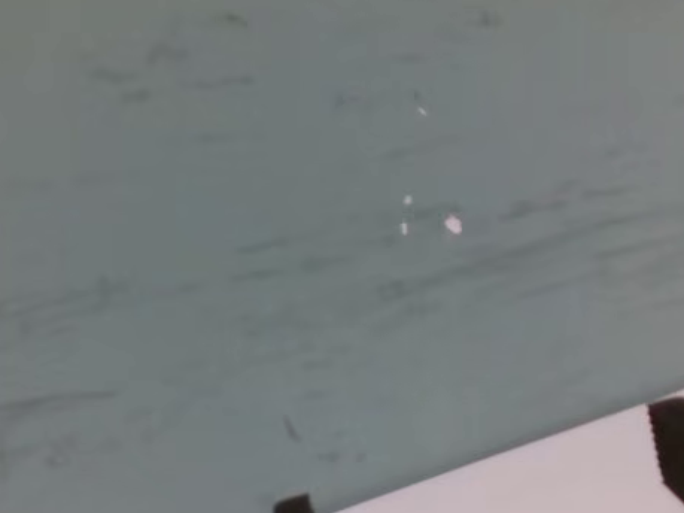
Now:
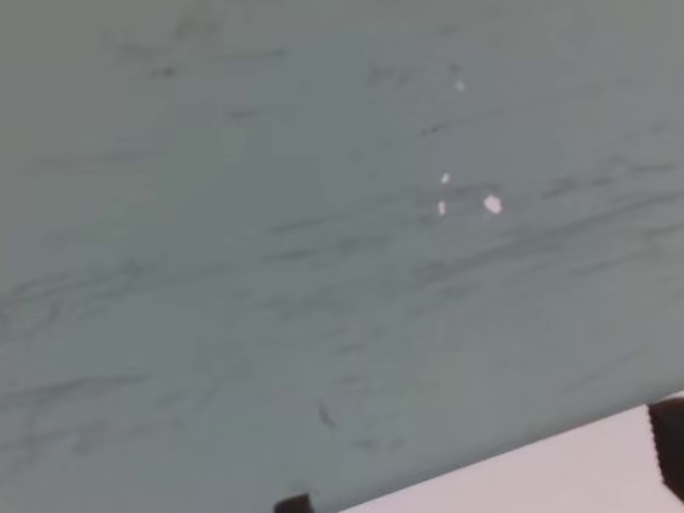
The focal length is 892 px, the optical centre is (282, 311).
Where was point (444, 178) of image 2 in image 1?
[407, 200]
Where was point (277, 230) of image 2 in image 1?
[246, 250]
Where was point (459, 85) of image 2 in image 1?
[422, 111]
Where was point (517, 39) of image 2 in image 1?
[478, 67]
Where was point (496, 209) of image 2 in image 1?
[457, 230]
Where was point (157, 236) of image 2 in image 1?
[128, 255]
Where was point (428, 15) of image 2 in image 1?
[392, 44]
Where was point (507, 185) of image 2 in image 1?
[468, 207]
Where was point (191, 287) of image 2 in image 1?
[161, 304]
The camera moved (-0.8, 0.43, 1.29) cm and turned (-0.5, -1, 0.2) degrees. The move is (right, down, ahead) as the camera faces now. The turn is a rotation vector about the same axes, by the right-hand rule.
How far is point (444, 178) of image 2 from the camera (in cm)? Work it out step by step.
In image 1: (407, 200)
Lens distortion: small
Without the rotation = (407, 200) rotated by (0.5, 1, -0.2) degrees = (423, 191)
Disparity in x = 423 - 444 = -21 px
Pixels from centre = 423 - 282 = 141 px
Depth = (focal length · move right - pixels from centre · move ahead) / disparity = (892 · (-0.8) - 141 · 1.29) / (-21) = (-713.6 - 181.89) / (-21) = -895.49 / (-21) = 42.6 cm
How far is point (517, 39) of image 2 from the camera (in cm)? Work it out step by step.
In image 1: (478, 67)
Lens distortion: small
Without the rotation = (478, 67) rotated by (0.5, 1, -0.2) degrees = (494, 57)
Disparity in x = 494 - 517 = -23 px
Pixels from centre = 494 - 282 = 212 px
Depth = (focal length · move right - pixels from centre · move ahead) / disparity = (892 · (-0.8) - 212 · 1.29) / (-23) = (-713.6 - 273.48) / (-23) = -987.08 / (-23) = 42.9 cm
